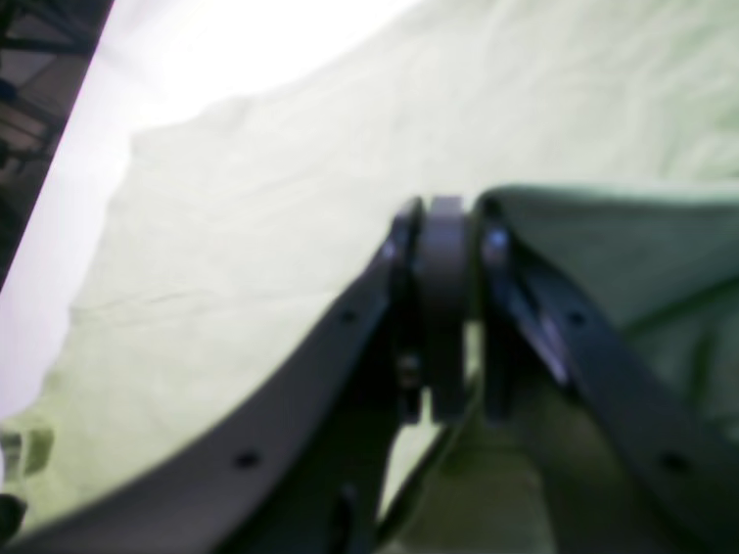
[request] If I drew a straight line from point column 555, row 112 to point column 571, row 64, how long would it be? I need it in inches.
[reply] 1.0 in
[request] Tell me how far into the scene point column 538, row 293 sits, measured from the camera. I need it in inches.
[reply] 3.3 in
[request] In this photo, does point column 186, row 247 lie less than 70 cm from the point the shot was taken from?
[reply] yes
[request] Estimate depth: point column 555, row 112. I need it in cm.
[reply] 23.4 cm
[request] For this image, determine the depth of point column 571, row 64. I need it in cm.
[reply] 23.7 cm
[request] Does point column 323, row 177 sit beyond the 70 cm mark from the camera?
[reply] no
